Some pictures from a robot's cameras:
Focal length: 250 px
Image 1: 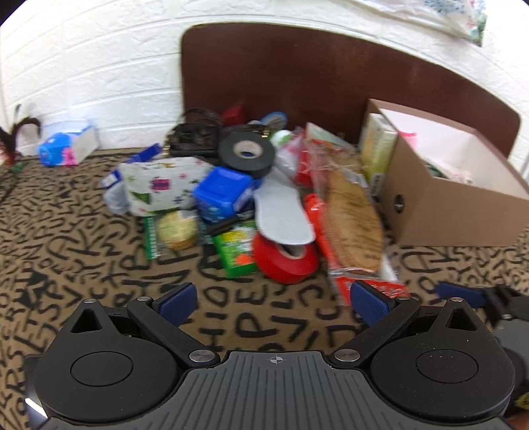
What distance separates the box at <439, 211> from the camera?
about 10.2 in
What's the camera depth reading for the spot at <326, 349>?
about 8.0 in
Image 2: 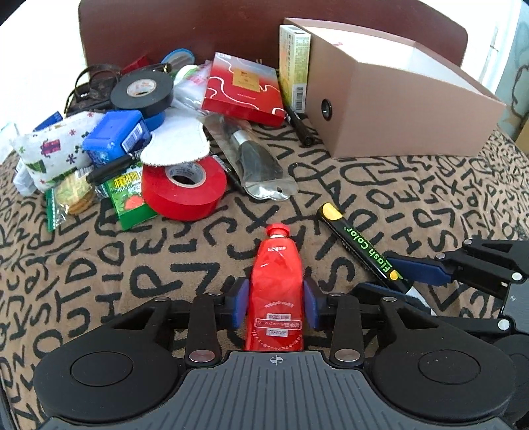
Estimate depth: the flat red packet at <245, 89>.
about 10.9 in
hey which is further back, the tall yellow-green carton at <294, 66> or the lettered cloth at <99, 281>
the tall yellow-green carton
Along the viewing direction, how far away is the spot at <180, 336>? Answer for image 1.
about 2.7 in
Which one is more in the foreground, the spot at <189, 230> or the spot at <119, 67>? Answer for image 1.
the spot at <189, 230>
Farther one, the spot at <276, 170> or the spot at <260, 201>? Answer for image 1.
the spot at <276, 170>
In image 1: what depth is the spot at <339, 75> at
about 15.2 in
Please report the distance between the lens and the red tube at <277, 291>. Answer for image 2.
about 5.5 in
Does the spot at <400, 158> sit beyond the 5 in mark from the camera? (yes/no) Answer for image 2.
yes
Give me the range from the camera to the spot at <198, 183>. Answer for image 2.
about 7.5 in
